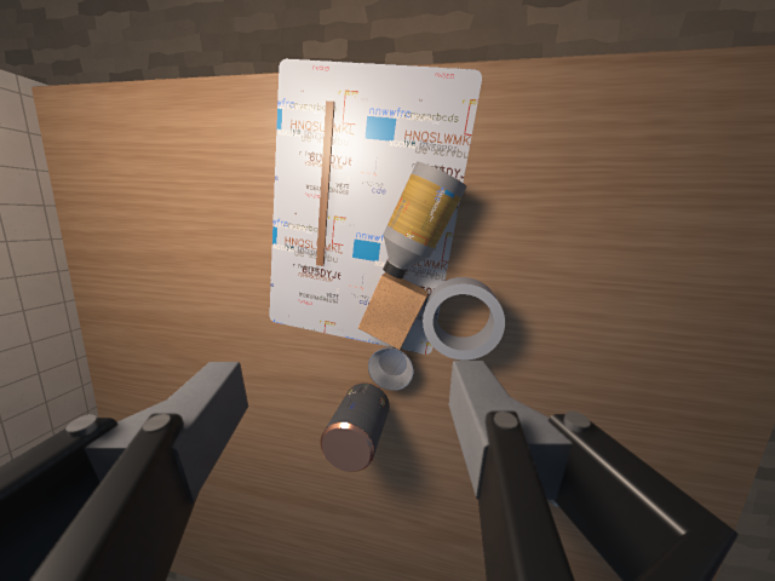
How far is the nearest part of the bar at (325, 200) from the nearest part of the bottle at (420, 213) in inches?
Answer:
3.8
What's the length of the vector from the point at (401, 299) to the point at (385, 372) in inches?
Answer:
5.3
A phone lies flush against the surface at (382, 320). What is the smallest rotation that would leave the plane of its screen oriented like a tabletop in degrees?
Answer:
0
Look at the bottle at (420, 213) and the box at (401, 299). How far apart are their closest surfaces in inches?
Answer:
0.3
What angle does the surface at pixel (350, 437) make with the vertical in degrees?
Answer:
89
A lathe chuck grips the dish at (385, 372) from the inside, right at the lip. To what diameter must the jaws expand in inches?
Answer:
2.6
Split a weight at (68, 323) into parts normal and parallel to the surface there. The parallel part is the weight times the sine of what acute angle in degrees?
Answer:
90
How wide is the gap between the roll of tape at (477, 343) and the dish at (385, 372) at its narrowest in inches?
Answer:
1.8
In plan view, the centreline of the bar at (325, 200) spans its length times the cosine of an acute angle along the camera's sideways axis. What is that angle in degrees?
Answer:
83
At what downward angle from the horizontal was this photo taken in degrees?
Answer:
73
